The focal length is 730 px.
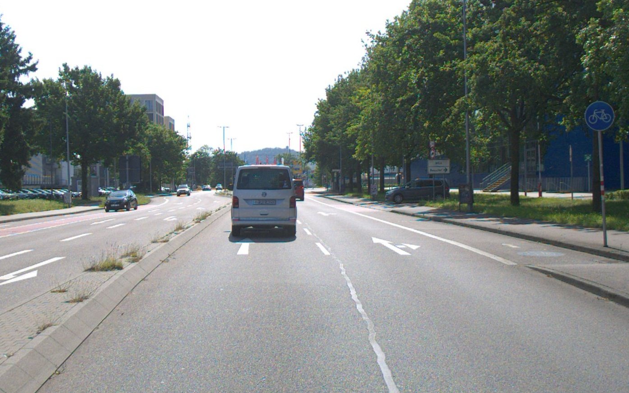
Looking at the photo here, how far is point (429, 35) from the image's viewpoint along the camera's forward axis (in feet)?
124

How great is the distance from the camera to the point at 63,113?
73.3 metres

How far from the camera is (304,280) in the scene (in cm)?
1119

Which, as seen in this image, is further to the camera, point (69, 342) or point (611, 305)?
point (611, 305)

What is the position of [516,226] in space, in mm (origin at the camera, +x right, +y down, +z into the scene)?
(6000, 856, 22005)

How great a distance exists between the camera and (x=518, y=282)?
1129cm

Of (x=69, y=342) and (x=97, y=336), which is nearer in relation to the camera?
(x=69, y=342)

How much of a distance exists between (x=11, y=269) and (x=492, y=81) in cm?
2305

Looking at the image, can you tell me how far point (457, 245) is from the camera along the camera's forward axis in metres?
17.2

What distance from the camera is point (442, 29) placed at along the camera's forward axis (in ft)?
125

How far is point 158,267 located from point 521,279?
6.03 m

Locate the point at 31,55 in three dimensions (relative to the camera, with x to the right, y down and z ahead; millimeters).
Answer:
(-20452, -9683, 51717)

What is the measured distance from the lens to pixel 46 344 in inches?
236

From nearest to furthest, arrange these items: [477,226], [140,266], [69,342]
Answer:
[69,342] → [140,266] → [477,226]

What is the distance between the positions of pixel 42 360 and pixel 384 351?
2.92 m

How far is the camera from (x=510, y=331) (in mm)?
7636

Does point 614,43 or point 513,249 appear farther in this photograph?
point 614,43

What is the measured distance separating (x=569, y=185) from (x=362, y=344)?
64.1 meters

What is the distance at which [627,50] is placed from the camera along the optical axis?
20.5 meters

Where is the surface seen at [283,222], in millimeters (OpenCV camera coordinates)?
(-824, 676, 19532)

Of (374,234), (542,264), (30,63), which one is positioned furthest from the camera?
(30,63)

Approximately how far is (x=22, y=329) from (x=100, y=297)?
1788 millimetres

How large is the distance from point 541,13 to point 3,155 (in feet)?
121
